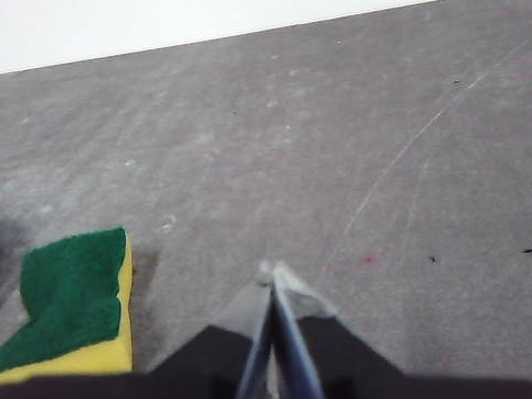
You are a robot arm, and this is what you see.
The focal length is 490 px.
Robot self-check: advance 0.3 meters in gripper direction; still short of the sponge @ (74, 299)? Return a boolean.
false
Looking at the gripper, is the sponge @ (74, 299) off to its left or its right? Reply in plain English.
Confirmed: left.
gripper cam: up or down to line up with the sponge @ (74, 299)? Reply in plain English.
It has to go down to point at the sponge @ (74, 299).
